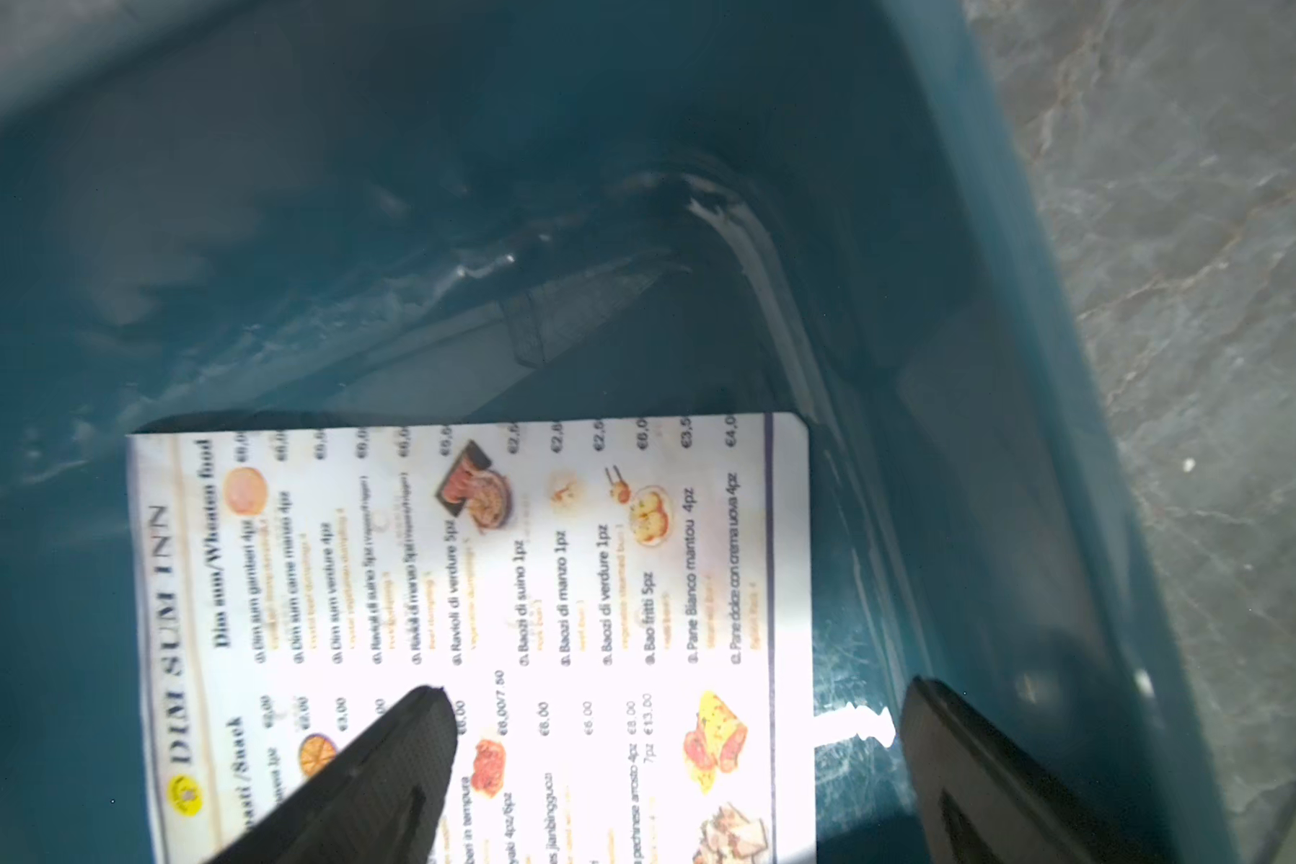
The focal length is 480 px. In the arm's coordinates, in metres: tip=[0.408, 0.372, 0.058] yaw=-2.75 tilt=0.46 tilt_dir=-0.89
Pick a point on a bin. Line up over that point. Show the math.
Bin: at (598, 244)
Where the gripper would land: (700, 627)
Offset right in the picture ≈ -0.028 m
Offset up in the picture ≈ 0.096 m
Picture right, in the arm's axes = (cos(yaw), sin(yaw)) = (cos(-2.75), sin(-2.75)) = (-0.924, -0.382)
Picture up, in the arm's axes = (-sin(yaw), cos(yaw)) = (0.382, -0.924)
Move = offset right × picture right + offset up × picture up = -0.028 × (-0.924, -0.382) + 0.096 × (0.382, -0.924) = (0.063, -0.078) m
New position = tip + move = (0.408, 0.372) + (0.063, -0.078) = (0.471, 0.294) m
Distance to move = √(0.063² + (-0.078)²) = 0.100 m
Lined up to begin with (within 0.02 m)? 0.100 ≥ 0.02, so no
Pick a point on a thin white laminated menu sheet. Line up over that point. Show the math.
Thin white laminated menu sheet: at (570, 569)
Where the gripper would land: (700, 627)
Offset right in the picture ≈ -0.036 m
Offset up in the picture ≈ 0.014 m
Picture right, in the arm's axes = (cos(yaw), sin(yaw)) = (cos(-2.75), sin(-2.75)) = (-0.924, -0.382)
Picture up, in the arm's axes = (-sin(yaw), cos(yaw)) = (0.382, -0.924)
Move = offset right × picture right + offset up × picture up = -0.036 × (-0.924, -0.382) + 0.014 × (0.382, -0.924) = (0.039, 0.001) m
New position = tip + move = (0.408, 0.372) + (0.039, 0.001) = (0.447, 0.373) m
Distance to move = √(0.039² + 0.001²) = 0.039 m
Lined up to begin with (within 0.02 m)? 0.039 ≥ 0.02, so no
